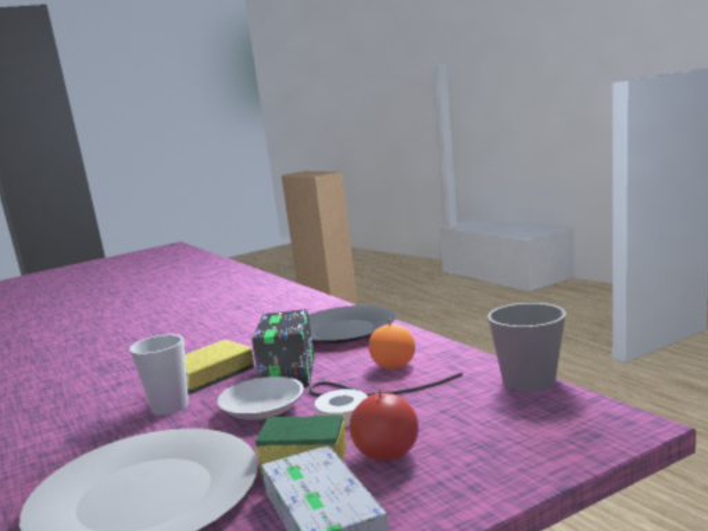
Query: How far from the cup @ (528,345) is pixel (128,339), in m? No need to be exact. Digits only.
Result: 0.74
Query: Need the farther of the box @ (325,509) and pixel (133,376) from the camera.
Result: pixel (133,376)
Query: how far the box @ (325,509) from the sponge @ (217,364)
In m, please. No need to be exact. Digits only.
Result: 0.43
